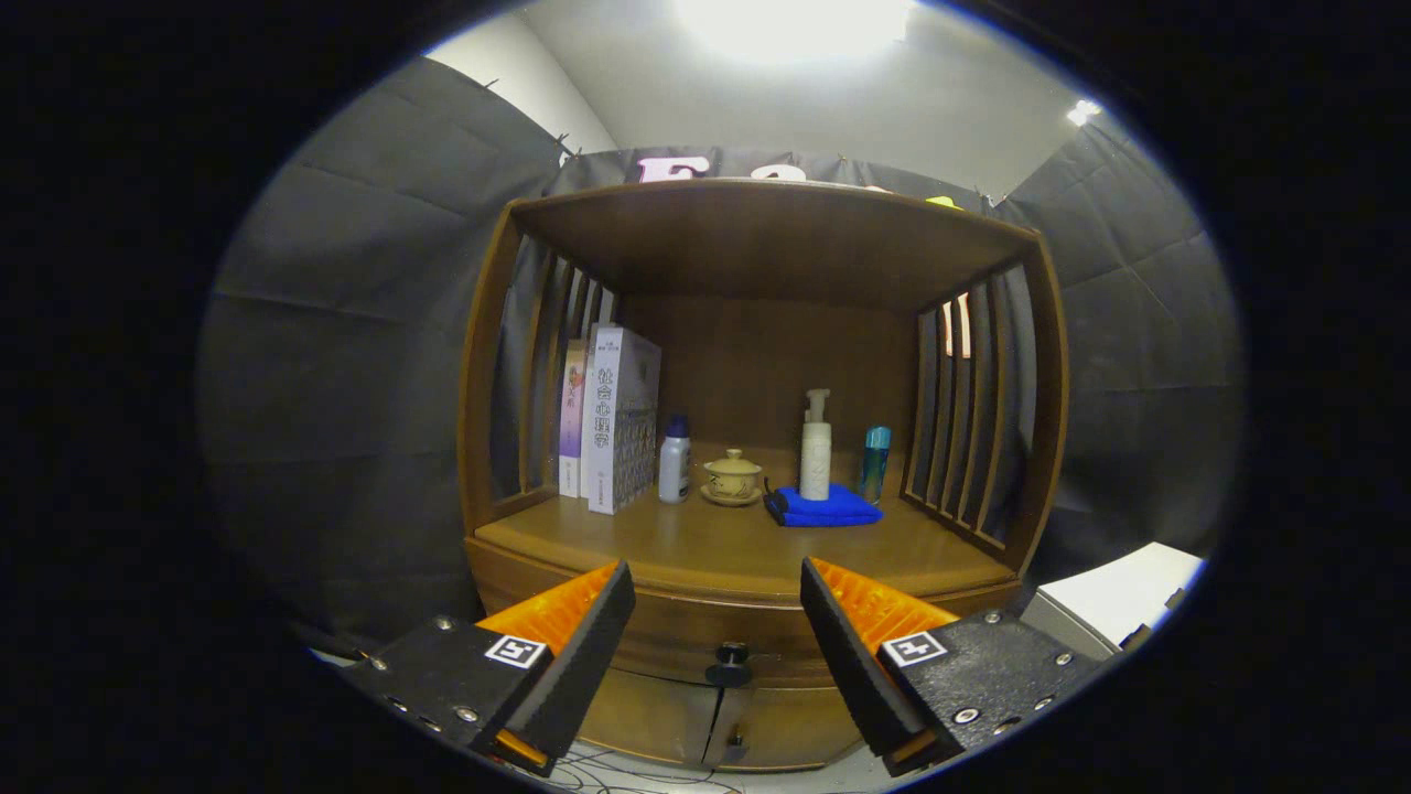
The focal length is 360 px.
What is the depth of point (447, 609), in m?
0.616
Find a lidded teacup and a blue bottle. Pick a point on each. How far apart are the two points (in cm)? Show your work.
Lidded teacup: pixel (733, 479), depth ≈ 46.3 cm
Blue bottle: pixel (874, 463), depth ≈ 47.0 cm
Gap across the image ≈ 20.1 cm
Depth gap = 47.0 - 46.3 = 0.7 cm
Distance = √(gap across the image² + depth gap²) = √(20.1² + 0.7²) = 20.1 cm
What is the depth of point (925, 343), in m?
0.515
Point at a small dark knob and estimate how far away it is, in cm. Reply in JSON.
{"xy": [730, 665], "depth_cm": 23.0}
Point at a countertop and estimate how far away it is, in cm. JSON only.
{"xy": [706, 540], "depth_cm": 35.4}
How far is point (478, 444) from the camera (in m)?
0.288
